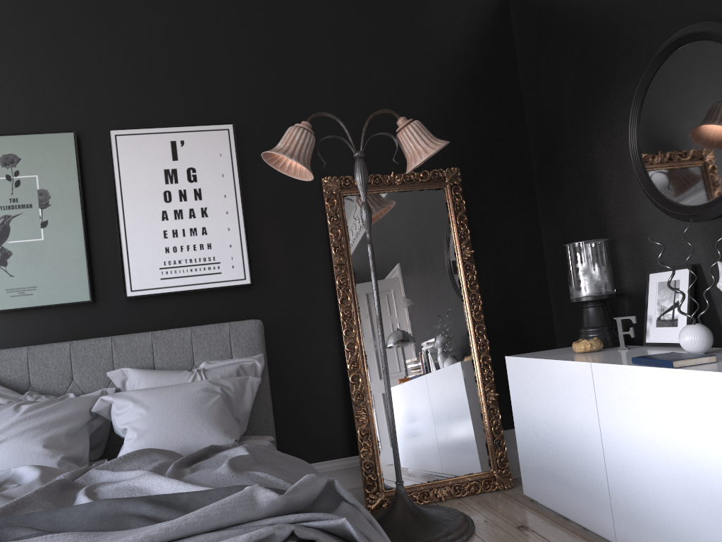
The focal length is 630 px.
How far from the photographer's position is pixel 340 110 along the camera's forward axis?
4.30 m

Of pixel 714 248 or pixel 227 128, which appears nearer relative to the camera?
pixel 714 248

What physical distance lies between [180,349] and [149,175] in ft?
3.68

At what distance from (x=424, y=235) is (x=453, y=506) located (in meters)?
1.76

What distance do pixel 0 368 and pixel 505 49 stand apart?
3963 mm

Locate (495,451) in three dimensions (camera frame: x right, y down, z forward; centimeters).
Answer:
(89, 111, 413)

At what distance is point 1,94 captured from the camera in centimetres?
385

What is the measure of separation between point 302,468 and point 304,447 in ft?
3.82

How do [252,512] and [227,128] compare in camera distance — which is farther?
[227,128]

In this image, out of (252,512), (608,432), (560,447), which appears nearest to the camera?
(252,512)

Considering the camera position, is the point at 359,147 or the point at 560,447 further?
the point at 359,147

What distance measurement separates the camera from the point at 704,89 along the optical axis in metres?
2.90

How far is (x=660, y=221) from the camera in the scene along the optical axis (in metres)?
3.32

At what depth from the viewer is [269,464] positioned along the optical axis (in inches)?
108

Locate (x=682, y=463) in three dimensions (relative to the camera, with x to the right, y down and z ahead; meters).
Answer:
(1.23, 0.69, 2.40)

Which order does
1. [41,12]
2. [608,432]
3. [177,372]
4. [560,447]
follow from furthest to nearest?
[41,12] > [177,372] > [560,447] > [608,432]

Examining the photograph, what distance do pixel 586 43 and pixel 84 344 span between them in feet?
11.5

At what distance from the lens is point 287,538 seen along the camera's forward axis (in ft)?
5.24

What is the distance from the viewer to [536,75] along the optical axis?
4.37m

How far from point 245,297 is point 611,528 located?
2471mm

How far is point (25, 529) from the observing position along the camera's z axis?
1.81m

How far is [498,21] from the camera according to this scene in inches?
181

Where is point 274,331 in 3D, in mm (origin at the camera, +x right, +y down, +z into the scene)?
(-564, 312, 4082)
